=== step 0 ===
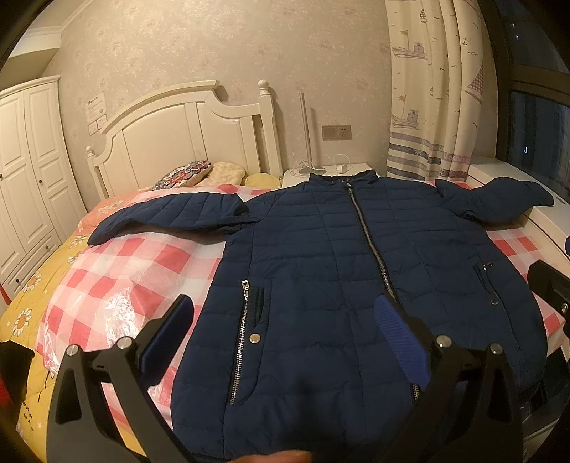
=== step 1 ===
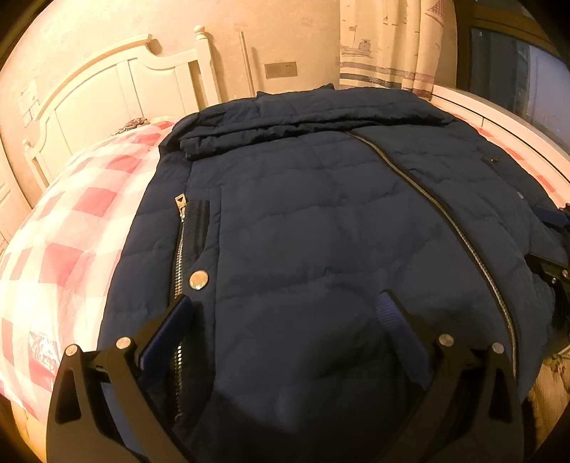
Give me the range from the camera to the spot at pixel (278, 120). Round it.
26 cm from the camera.
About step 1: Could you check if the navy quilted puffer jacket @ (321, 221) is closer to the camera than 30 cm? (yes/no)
yes
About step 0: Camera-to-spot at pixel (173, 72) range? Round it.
97 cm.
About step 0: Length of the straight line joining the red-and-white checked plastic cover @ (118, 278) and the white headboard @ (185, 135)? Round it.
Estimated: 114 cm.
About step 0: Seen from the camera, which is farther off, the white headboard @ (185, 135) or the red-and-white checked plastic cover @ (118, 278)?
The white headboard, I'd say.
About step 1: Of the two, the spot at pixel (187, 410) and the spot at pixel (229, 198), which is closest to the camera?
The spot at pixel (187, 410) sits closer.
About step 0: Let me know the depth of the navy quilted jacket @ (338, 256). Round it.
Roughly 33 cm.
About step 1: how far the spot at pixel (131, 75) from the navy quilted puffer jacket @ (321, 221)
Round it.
131 cm or so.
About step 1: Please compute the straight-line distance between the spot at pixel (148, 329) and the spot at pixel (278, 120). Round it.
Roughly 27 cm in a straight line.
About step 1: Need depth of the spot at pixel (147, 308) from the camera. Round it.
The spot at pixel (147, 308) sits about 11 cm away.
